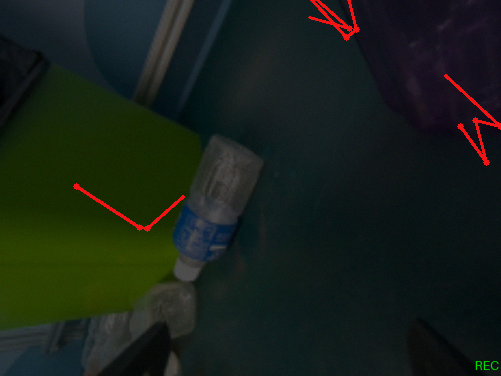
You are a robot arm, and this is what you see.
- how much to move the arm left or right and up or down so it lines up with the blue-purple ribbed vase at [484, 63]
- Right by 2.9 inches / up by 3.5 inches
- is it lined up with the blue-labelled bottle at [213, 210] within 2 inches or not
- No
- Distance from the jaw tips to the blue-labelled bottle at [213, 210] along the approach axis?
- 6.1 inches
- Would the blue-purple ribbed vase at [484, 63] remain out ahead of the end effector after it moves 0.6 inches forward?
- Yes
